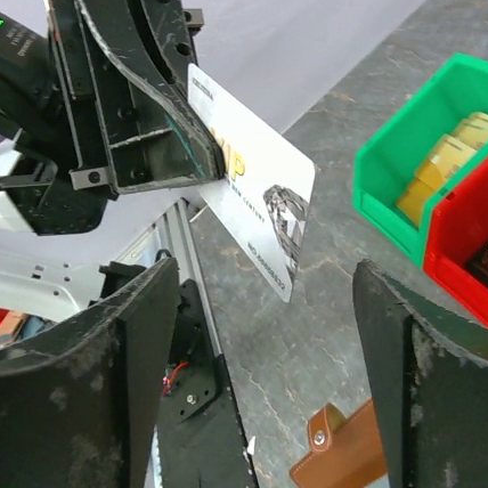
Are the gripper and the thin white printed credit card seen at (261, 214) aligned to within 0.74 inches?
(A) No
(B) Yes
(B)
